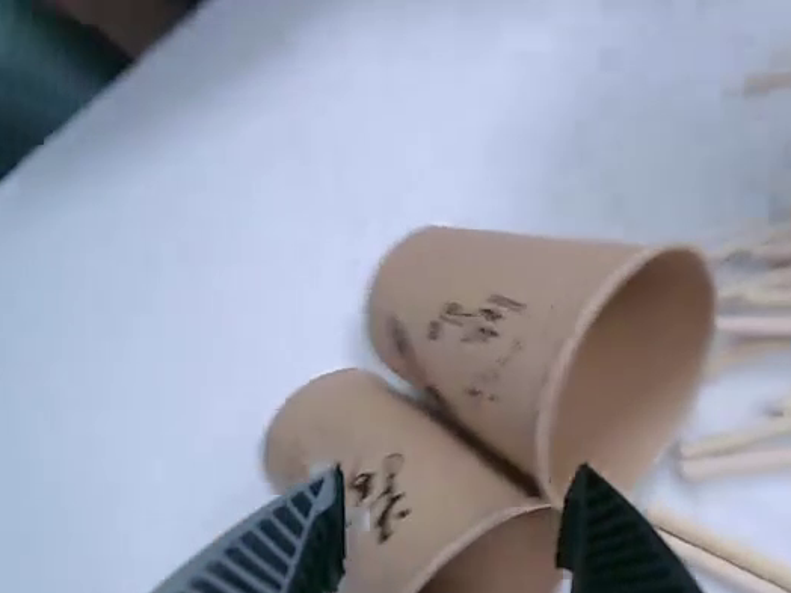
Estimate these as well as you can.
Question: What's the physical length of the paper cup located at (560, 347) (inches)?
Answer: 3.7 inches

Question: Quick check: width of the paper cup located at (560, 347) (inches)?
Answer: 2.4 inches

